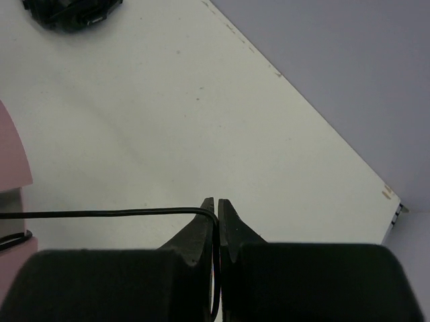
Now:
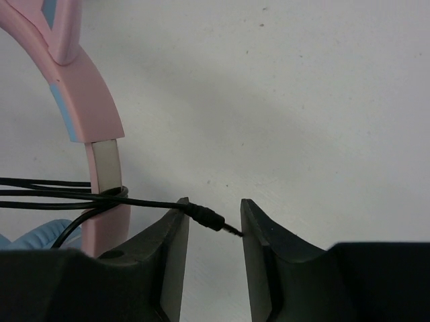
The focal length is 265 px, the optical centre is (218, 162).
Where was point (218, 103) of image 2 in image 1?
[159, 149]
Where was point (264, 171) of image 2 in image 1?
[185, 201]
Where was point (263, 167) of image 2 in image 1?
[184, 198]
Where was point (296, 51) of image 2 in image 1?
[217, 122]
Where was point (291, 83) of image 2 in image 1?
[211, 143]
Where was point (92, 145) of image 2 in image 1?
moved
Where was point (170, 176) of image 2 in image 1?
[117, 197]
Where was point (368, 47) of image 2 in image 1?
[261, 128]
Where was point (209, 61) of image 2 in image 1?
[158, 117]
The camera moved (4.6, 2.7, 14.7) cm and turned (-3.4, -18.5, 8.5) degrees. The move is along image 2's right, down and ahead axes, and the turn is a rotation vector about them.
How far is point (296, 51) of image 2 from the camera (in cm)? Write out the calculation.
In image 1: (217, 122)
Lens distortion: small
With the camera's turn undone = (217, 122) rotated by (3.4, 18.5, -8.5) degrees = (298, 97)
Shift in y = 97 - 51 = 46 px
Pixels from centre = 97 - 162 = -65 px
Depth = (focal length * move down - pixels from centre * move ahead) / shift = (265 * 2.7 - (-65) * 14.7) / 46 = (715.5 - (-955.5)) / 46 = 1671 / 46 = 36.3 cm
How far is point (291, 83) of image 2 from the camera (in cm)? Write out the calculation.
In image 1: (211, 143)
Lens distortion: small
With the camera's turn undone = (211, 143) rotated by (3.4, 18.5, -8.5) degrees = (295, 121)
Shift in y = 121 - 83 = 38 px
Pixels from centre = 121 - 162 = -41 px
Depth = (focal length * move down - pixels from centre * move ahead) / shift = (265 * 2.7 - (-41) * 14.7) / 38 = (715.5 - (-602.7)) / 38 = 1318.2 / 38 = 34.7 cm
